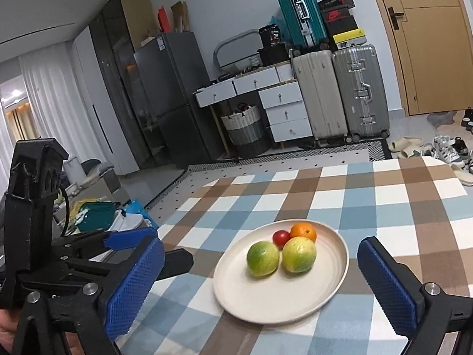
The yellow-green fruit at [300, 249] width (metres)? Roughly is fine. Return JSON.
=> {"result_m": 0.05}
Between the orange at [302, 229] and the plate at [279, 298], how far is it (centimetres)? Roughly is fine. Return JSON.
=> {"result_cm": 11}
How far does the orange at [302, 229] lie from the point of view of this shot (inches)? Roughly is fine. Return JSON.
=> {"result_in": 14}
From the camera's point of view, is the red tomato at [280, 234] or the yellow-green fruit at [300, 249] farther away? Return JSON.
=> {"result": "red tomato"}
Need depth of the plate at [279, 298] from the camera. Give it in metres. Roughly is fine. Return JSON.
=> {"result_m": 0.29}
